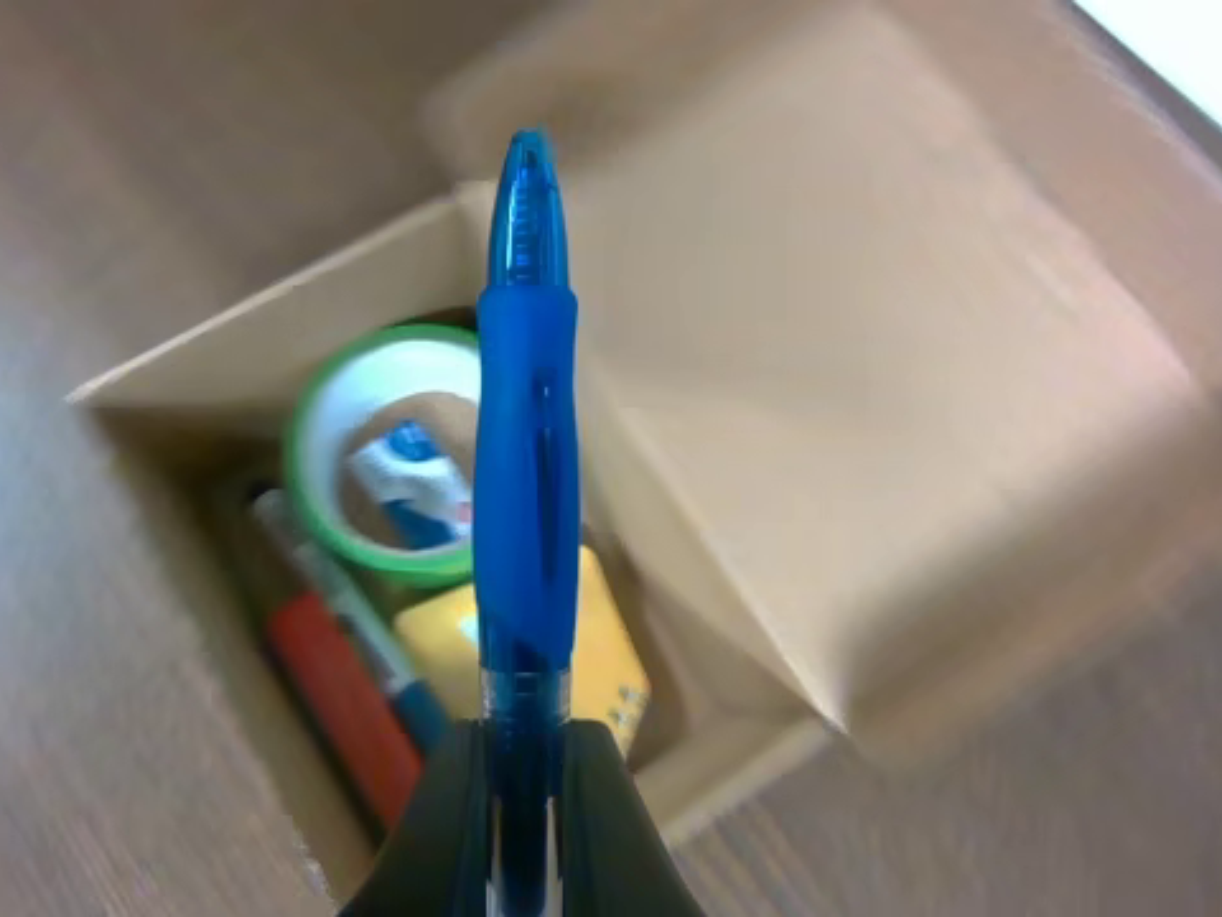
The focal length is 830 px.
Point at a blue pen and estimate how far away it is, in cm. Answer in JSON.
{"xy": [528, 508], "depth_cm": 8.8}
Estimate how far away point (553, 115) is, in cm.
24.9
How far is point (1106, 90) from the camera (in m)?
0.196
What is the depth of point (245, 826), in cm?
29.8
